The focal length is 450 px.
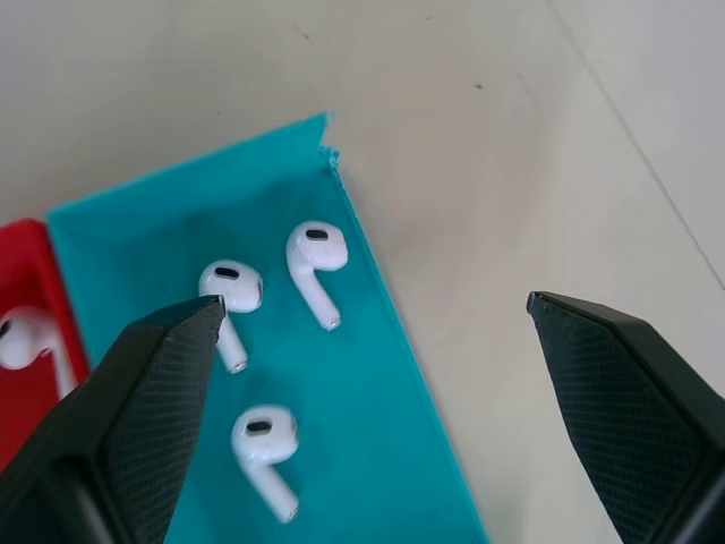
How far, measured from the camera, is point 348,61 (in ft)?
0.548

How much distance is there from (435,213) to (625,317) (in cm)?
9.3

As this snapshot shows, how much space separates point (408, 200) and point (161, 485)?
0.123 meters

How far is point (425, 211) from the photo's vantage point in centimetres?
16.4

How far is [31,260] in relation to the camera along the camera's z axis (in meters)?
0.150

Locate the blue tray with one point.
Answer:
(374, 453)

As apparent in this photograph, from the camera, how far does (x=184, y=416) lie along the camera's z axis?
7.7 centimetres

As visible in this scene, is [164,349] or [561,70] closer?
[164,349]

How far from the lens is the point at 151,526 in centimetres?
6.6

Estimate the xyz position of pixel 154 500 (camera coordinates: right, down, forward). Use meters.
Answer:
(-0.030, 0.034, 0.066)

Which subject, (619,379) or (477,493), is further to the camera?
(477,493)

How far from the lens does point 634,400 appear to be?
6.6cm

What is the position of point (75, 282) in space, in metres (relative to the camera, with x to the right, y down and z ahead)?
(-0.085, 0.003, 0.135)

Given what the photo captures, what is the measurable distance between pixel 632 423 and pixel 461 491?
0.100 meters

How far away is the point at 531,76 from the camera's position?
169mm

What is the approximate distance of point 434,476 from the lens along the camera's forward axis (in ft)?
0.509

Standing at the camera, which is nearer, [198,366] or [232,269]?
[198,366]
